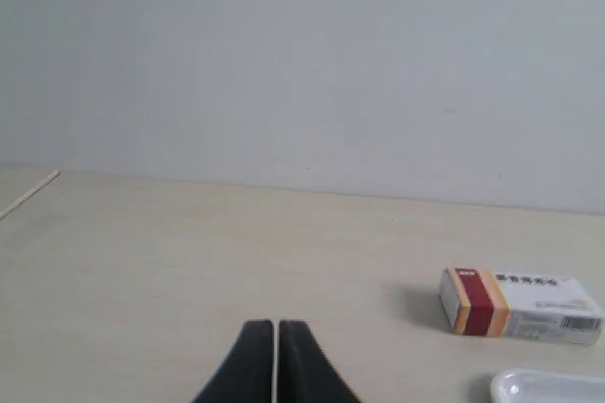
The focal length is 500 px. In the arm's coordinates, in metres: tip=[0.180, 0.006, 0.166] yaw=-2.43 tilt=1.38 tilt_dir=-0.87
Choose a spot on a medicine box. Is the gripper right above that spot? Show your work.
Medicine box: pixel (520, 303)
Where the gripper would land: below the picture
Error right in the picture ≈ 0.216 m
Error up in the picture ≈ 0.252 m
Picture right, in the arm's axes = (cos(yaw), sin(yaw)) = (cos(-2.43), sin(-2.43)) = (-0.757, -0.653)
Picture up, in the arm's axes = (-sin(yaw), cos(yaw)) = (0.653, -0.757)
Move = error right * picture right + error up * picture up = 0.216 * (-0.757, -0.653) + 0.252 * (0.653, -0.757) = (0.001, -0.332) m
New position = tip + move = (0.180, 0.006) + (0.001, -0.332) = (0.181, -0.326) m
Length of the move = sqrt(0.001^2 + (-0.332)^2) = 0.332 m
Lined up (within 0.02 m)? 0.332 >= 0.02, so no
